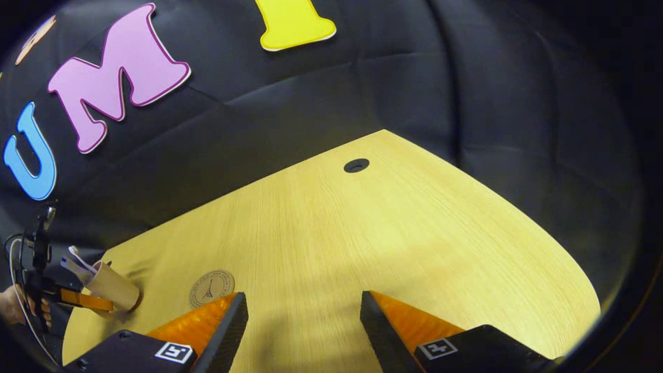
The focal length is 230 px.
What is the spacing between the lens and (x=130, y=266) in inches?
15.16

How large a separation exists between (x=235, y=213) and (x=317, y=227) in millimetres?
214

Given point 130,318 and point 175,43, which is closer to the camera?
point 130,318

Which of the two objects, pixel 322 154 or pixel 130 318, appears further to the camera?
pixel 322 154

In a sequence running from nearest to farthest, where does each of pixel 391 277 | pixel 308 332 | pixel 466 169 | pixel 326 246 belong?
1. pixel 308 332
2. pixel 391 277
3. pixel 326 246
4. pixel 466 169

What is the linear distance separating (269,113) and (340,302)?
0.426 meters

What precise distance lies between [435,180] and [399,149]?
0.142 m

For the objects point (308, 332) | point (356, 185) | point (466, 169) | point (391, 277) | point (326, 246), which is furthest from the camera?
point (466, 169)

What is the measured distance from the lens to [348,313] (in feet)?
0.630

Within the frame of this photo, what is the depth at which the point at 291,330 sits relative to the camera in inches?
7.41

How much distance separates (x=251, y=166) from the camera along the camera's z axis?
1.713 feet

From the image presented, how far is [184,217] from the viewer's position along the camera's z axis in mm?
526

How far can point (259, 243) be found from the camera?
0.336 m

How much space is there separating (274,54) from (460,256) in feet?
1.601

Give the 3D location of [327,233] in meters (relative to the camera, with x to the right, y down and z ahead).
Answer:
(-0.005, 0.073, 0.308)

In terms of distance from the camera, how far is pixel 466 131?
1.537 ft

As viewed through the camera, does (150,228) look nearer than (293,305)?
No

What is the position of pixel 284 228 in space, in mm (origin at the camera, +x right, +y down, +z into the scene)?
(-73, 76, 349)

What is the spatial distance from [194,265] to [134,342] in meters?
0.337

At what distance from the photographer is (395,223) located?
28.3 cm

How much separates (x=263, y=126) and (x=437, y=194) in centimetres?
37.9

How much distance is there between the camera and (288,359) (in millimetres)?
156

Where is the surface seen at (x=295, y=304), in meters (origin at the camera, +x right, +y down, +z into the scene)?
(-0.035, 0.147, 0.218)
